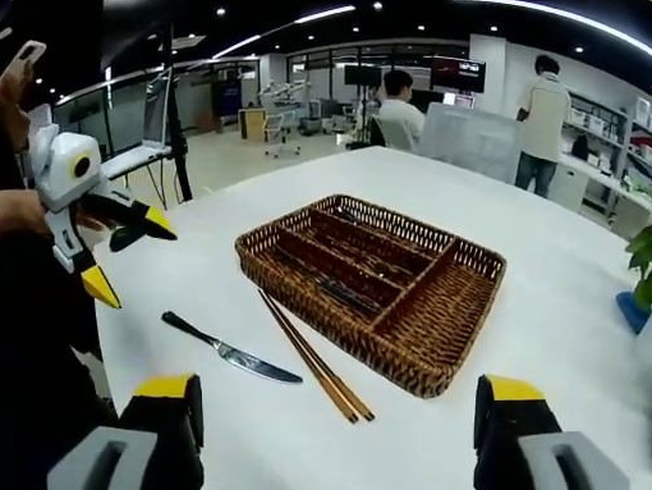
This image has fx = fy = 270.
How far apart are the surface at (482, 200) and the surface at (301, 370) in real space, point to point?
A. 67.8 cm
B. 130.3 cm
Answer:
A
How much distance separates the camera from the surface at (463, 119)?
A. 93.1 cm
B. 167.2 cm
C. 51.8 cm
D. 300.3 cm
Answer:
A
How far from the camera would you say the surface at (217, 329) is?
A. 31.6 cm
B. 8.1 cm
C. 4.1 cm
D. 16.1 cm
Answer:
A
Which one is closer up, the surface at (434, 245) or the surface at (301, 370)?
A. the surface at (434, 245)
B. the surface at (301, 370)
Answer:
B
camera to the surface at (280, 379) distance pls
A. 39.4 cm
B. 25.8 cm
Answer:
B
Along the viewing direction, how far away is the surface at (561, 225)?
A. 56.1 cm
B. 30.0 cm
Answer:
A
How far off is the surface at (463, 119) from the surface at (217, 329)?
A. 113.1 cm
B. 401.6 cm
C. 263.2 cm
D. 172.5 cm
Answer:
A
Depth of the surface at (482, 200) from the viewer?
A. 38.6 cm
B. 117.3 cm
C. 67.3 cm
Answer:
C
